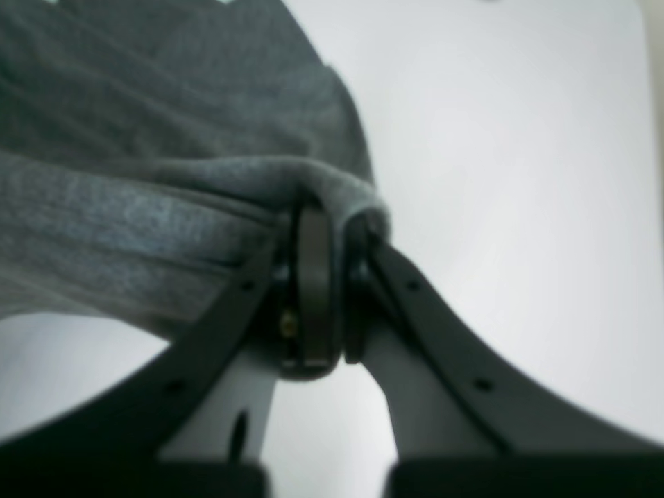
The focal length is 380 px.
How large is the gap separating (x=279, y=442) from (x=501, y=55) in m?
0.441

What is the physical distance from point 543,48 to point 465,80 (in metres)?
0.119

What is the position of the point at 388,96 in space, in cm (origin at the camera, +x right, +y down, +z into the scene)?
(5.6, -15.0, 37.3)

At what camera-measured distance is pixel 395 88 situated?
1.236 feet

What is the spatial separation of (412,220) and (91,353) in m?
0.272

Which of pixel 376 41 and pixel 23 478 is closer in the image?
pixel 23 478

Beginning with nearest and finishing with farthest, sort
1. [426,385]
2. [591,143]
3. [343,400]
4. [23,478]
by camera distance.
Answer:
[23,478], [426,385], [343,400], [591,143]

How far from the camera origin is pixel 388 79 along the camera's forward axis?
0.377 m

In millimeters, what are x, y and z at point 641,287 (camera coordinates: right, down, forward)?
(316, 39, 386)

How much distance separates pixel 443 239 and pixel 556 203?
0.443ft

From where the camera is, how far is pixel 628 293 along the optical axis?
0.381 meters

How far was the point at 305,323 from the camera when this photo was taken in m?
0.094

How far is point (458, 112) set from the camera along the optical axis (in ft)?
1.270

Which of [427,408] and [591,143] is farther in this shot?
[591,143]

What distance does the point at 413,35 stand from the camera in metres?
0.394

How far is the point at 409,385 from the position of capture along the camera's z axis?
0.244 feet

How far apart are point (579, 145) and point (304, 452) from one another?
16.16 inches

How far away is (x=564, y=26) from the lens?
0.448 meters

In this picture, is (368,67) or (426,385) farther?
(368,67)

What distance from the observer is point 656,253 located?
0.399m

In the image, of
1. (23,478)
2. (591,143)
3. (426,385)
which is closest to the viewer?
(23,478)

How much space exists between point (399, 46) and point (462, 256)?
0.731 ft

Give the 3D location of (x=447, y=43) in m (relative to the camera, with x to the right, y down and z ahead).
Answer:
(0.123, -0.218, 0.402)
